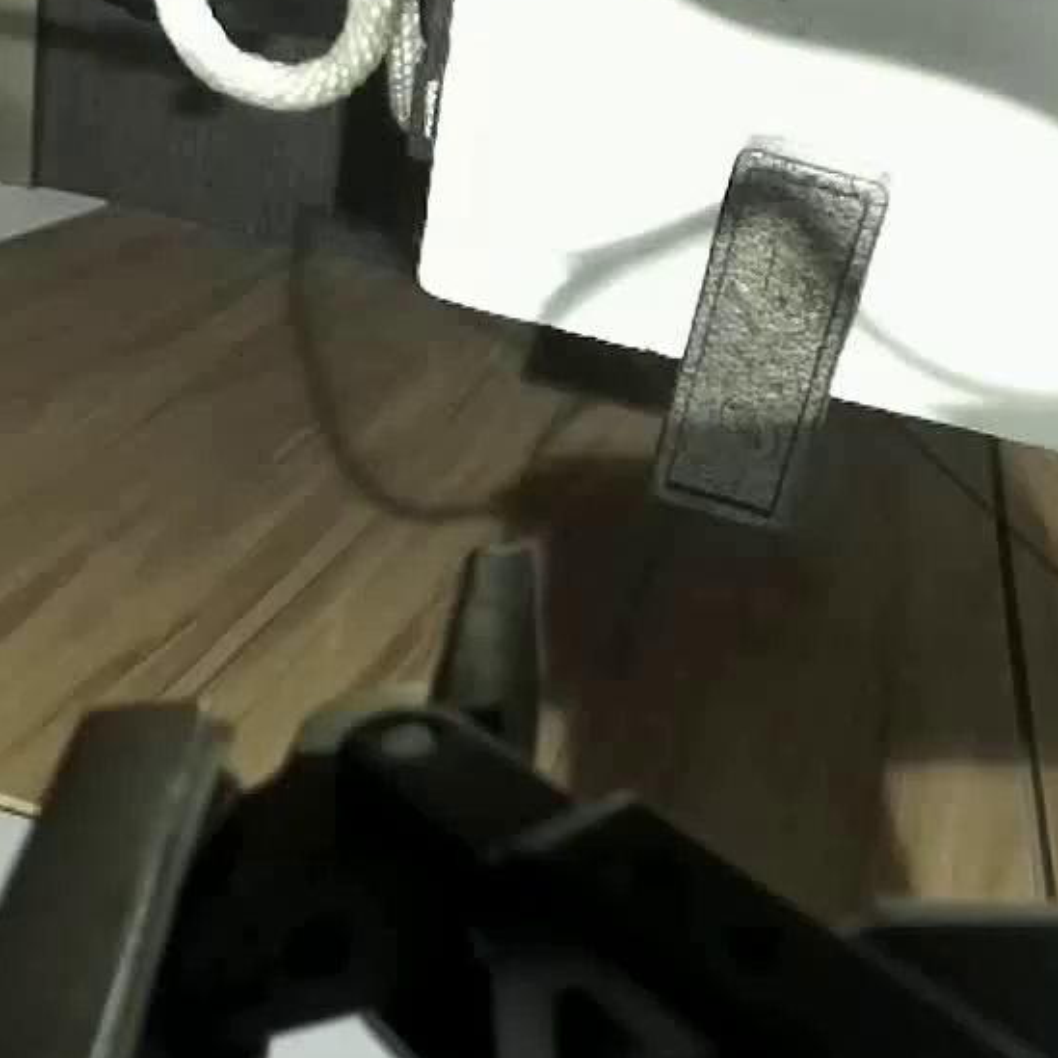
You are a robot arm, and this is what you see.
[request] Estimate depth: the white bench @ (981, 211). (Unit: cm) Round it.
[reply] As far as I can tell, the white bench is 46 cm from the camera.
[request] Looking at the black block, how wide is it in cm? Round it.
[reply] The real-world width of the black block is close to 5 cm.
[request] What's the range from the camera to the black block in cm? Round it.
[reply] The estimated depth of the black block from the camera is 45 cm.
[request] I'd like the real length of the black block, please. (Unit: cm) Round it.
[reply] The overall length of the black block works out to 12 cm.
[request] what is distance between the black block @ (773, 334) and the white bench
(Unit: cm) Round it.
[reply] A straight line from the black block to the white bench would be 8 cm long.
